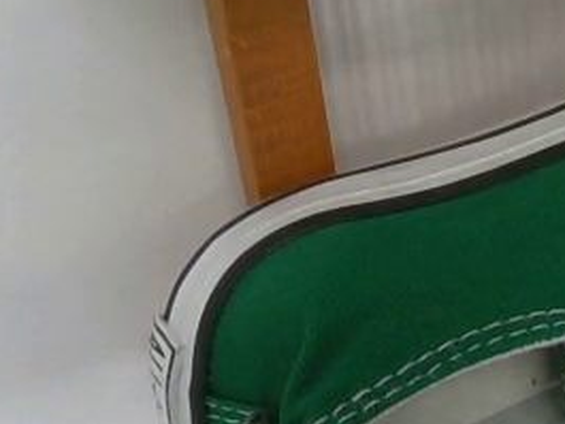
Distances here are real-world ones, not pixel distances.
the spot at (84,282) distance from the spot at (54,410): 3.2 cm
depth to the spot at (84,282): 19.2 cm
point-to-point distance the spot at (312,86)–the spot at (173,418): 7.6 cm
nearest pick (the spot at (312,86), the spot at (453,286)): the spot at (453,286)
